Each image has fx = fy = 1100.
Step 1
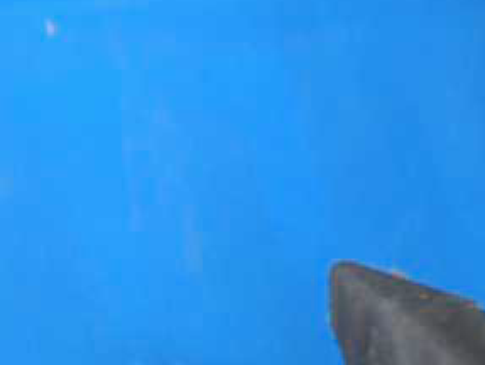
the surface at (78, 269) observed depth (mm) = 290
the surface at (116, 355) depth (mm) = 279
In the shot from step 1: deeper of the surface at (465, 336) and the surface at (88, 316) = surface at (88, 316)
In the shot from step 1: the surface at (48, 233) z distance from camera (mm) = 295
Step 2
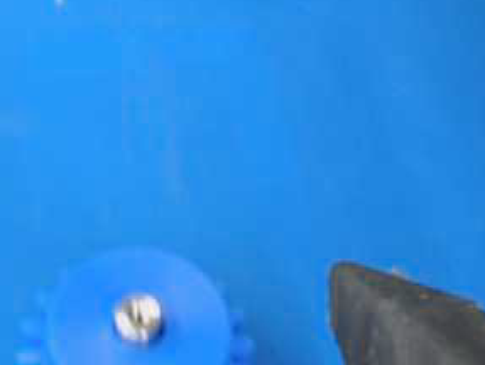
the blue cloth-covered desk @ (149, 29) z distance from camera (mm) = 393
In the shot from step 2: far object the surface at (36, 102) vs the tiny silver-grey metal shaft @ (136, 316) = surface at (36, 102)
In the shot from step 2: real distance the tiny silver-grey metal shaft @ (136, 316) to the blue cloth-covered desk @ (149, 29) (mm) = 144
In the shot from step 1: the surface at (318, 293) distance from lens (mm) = 296
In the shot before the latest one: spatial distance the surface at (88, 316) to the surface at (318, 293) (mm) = 62
